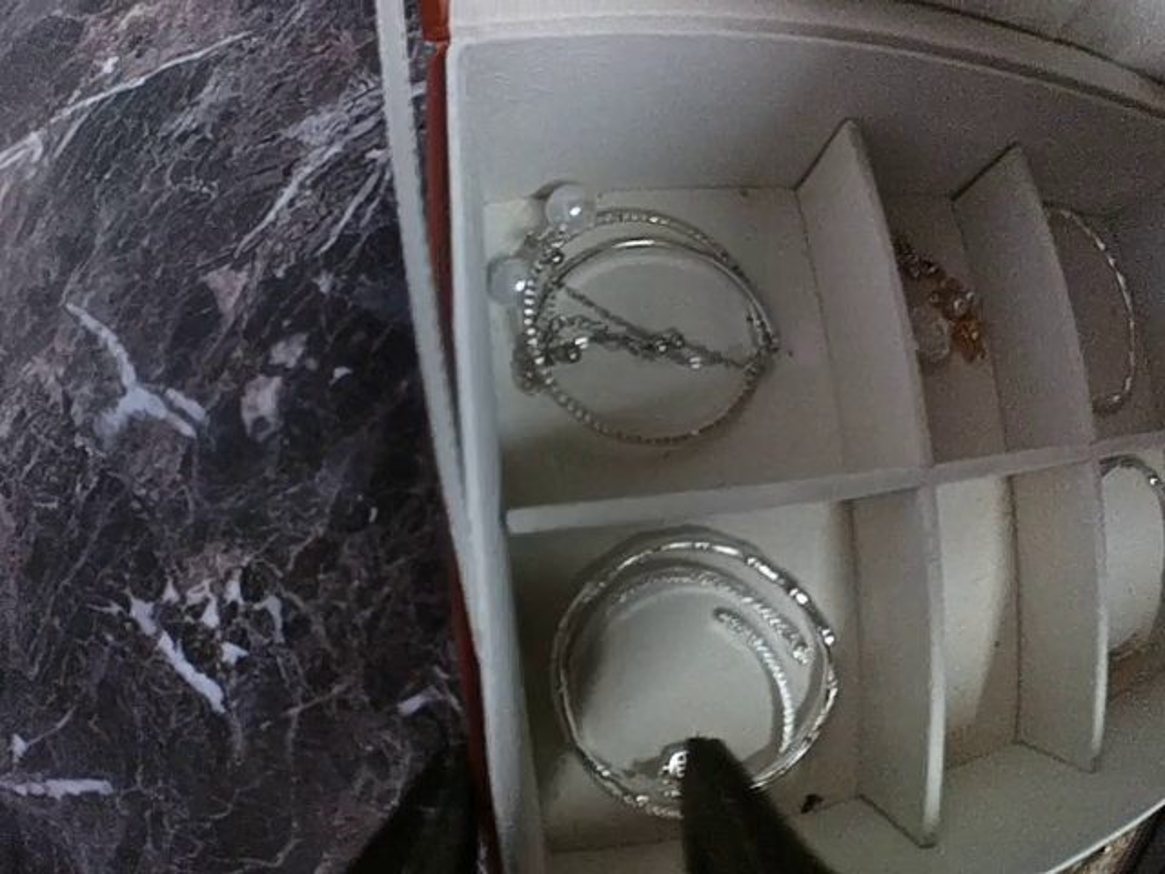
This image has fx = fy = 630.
width (the mixed jewelry at x=528, y=281) (inches): 2.6
the mixed jewelry at x=528, y=281 camera distance (inches): 5.7
